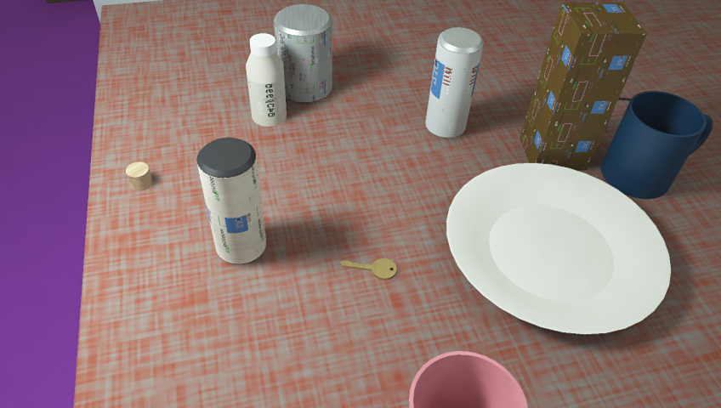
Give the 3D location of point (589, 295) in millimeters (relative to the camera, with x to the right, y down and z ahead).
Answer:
(234, 93, 607)

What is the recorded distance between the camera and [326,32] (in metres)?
0.747

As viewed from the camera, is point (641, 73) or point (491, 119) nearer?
point (491, 119)

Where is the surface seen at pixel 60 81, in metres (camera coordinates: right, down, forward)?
(-0.955, -0.391, 1.897)

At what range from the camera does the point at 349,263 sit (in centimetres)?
62.4

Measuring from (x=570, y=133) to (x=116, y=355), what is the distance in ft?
1.767

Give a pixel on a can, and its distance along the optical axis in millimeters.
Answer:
(453, 82), 706 millimeters

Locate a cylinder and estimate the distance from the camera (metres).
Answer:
[139,176], 0.672 metres

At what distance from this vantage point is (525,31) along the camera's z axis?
3.170 feet

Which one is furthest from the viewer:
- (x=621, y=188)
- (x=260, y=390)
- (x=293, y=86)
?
(x=293, y=86)

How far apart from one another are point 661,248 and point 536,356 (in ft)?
0.631

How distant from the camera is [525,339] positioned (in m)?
0.573

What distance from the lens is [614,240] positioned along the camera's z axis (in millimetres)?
656

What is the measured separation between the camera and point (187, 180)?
70.2 cm

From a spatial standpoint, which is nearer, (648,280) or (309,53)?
(648,280)

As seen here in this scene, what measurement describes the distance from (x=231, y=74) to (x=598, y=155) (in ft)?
1.683

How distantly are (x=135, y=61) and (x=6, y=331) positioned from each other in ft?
2.531

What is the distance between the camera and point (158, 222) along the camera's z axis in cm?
65.6

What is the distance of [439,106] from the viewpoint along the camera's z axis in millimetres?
739
